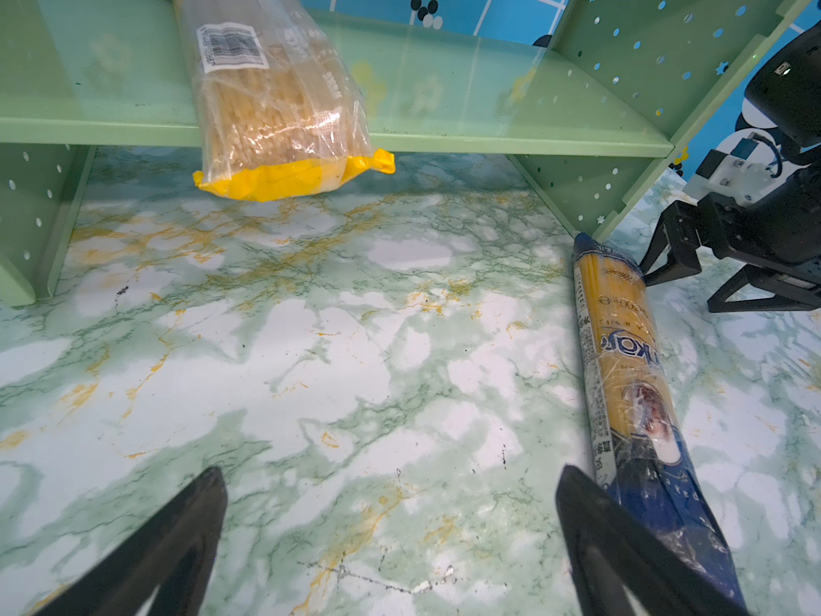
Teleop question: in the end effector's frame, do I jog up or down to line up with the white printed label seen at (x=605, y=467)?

down

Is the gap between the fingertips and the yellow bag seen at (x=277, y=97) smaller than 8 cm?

no

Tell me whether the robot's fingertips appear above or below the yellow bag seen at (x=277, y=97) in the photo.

below

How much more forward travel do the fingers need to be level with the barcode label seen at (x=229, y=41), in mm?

112 mm

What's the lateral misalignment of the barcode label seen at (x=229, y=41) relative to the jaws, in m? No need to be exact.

0.07 m left

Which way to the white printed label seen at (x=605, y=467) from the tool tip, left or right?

right

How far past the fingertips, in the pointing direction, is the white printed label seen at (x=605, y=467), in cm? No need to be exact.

9 cm

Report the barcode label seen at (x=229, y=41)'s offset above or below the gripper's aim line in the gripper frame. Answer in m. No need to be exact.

0.11 m up

